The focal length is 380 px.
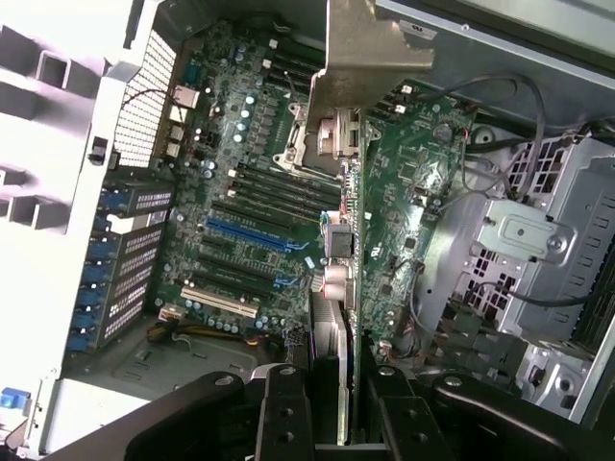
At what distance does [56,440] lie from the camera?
293mm

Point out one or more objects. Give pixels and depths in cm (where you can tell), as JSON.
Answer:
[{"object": "gpu", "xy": [333, 322]}, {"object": "motherboard", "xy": [241, 155], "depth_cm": 40.5}]

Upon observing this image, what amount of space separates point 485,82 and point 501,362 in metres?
0.261

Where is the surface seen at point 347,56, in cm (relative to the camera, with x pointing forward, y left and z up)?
(9.5, -1.0, 4.5)

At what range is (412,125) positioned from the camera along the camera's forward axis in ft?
1.327

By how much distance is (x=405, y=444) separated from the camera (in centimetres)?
7.6

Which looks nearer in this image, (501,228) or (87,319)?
(87,319)

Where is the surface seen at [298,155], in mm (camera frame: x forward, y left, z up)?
(403, 9, 85)

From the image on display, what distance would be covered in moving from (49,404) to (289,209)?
26.9 centimetres

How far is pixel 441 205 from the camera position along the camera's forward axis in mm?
417

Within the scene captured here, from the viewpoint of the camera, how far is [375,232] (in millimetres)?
420

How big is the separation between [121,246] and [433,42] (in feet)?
0.993

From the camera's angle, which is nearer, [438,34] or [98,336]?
[438,34]

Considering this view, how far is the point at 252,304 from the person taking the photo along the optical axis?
1.400 ft

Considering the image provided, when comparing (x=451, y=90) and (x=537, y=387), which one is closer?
(x=537, y=387)

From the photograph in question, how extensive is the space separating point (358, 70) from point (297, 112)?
1.035 feet

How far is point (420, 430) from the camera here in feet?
0.261

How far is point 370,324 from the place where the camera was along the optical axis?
1.428 feet
